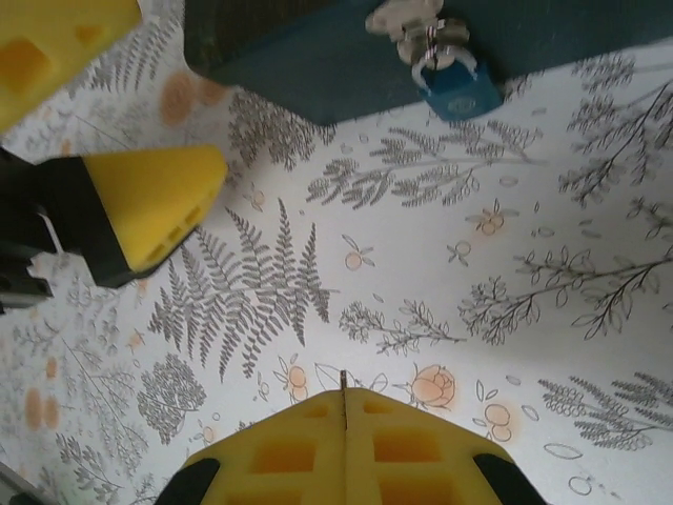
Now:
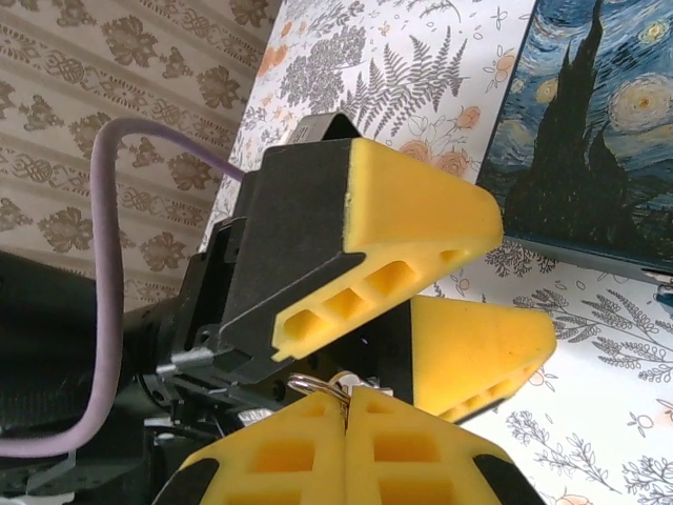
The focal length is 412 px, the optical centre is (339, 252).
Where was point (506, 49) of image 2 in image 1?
out of view
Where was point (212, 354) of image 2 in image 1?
moved
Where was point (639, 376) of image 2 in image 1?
[443, 203]
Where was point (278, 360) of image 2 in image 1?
out of view
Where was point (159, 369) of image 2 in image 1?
out of view
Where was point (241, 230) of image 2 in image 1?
moved
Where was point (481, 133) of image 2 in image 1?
hidden
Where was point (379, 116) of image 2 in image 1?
[133, 64]
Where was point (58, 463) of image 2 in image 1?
out of view
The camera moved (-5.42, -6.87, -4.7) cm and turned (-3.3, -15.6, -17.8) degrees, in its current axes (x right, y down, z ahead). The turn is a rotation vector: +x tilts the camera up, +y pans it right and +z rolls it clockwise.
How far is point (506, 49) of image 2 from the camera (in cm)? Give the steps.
Same point in image 1: out of view, so can't triangulate
Estimated depth ≈ 29.5 cm
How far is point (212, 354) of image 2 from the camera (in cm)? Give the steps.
Same point in image 1: it moved, so can't triangulate
Estimated depth ≈ 10.0 cm
